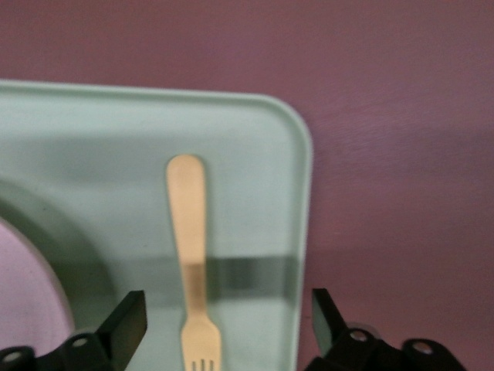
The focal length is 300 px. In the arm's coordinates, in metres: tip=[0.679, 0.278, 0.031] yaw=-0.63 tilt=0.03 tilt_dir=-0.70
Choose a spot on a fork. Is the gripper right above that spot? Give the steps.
Fork: pixel (201, 336)
Spot straight below the gripper: (230, 273)
Error right in the picture ≈ -0.019 m
Error up in the picture ≈ -0.041 m
Picture right, in the arm's axes = (cos(yaw), sin(yaw)) = (cos(-0.63), sin(-0.63)) = (0.808, -0.589)
Picture up, in the arm's axes = (-sin(yaw), cos(yaw)) = (0.589, 0.808)
Move = error right · picture right + error up · picture up = -0.019 · (0.808, -0.589) + (-0.041) · (0.589, 0.808) = (-0.040, -0.022) m
Target = tip + move = (0.679, 0.278) + (-0.040, -0.022) = (0.639, 0.256) m
Distance to move = √((-0.040)² + (-0.022)²) = 0.046 m
Lined up (within 0.02 m)? 0.046 ≥ 0.02, so no
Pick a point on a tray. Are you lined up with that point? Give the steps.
Tray: pixel (86, 151)
Spot straight below the gripper: (230, 273)
Error right in the picture ≈ -0.084 m
Error up in the picture ≈ 0.080 m
Picture right, in the arm's axes = (cos(yaw), sin(yaw)) = (cos(-0.63), sin(-0.63)) = (0.808, -0.589)
Picture up, in the arm's axes = (-sin(yaw), cos(yaw)) = (0.589, 0.808)
Move = error right · picture right + error up · picture up = -0.084 · (0.808, -0.589) + 0.080 · (0.589, 0.808) = (-0.021, 0.114) m
Target = tip + move = (0.679, 0.278) + (-0.021, 0.114) = (0.658, 0.392) m
Distance to move = √((-0.021)² + 0.114²) = 0.116 m
Lined up (within 0.02 m)? 0.116 ≥ 0.02, so no
